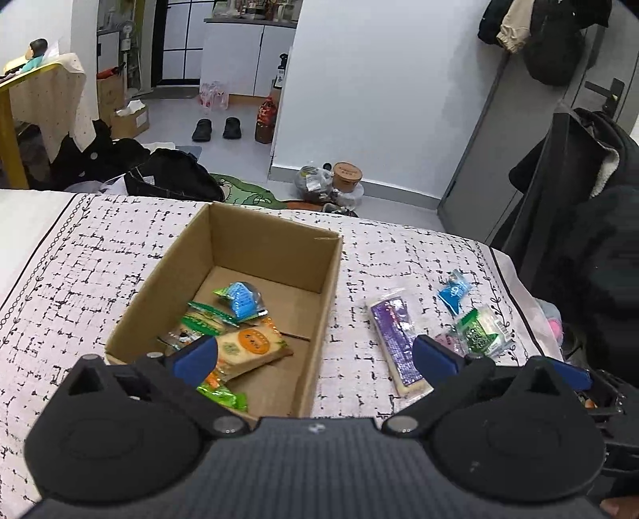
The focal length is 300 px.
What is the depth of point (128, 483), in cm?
3.5
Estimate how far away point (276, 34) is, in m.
1.78
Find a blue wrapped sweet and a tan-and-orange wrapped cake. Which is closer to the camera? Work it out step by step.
Blue wrapped sweet: at (241, 300), depth ≈ 30.9 cm
Tan-and-orange wrapped cake: at (251, 345), depth ≈ 26.9 cm
Compare the depths: 26.9 < 30.9
Closer: tan-and-orange wrapped cake
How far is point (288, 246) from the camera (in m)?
0.33
